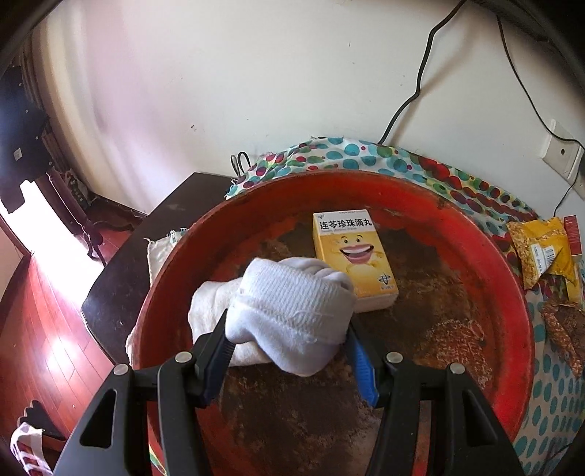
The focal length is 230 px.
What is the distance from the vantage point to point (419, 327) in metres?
0.15

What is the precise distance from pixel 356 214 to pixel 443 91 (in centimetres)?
26.5

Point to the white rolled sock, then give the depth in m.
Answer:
(292, 311), 0.085 m

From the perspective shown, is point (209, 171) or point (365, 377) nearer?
point (365, 377)

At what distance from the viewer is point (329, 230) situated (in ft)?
0.59

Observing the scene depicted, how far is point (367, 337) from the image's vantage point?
0.09m

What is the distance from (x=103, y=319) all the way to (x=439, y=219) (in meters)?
0.56

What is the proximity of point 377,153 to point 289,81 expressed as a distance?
0.647 ft

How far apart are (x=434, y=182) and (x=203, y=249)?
0.32m

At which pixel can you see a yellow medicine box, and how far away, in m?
(353, 252), 0.166 m

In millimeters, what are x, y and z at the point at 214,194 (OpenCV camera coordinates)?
(-179, -140, 507)

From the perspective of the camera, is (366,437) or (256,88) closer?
(366,437)

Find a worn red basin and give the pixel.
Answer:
[512,293]

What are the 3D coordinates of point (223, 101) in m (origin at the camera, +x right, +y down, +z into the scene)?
(-0.137, -0.317, 0.380)

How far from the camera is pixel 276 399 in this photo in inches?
5.15

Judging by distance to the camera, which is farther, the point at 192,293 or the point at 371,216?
the point at 371,216

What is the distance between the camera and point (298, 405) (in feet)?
0.42

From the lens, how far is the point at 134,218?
1111 mm

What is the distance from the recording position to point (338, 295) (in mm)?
89

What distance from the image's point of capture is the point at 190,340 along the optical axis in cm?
15.6
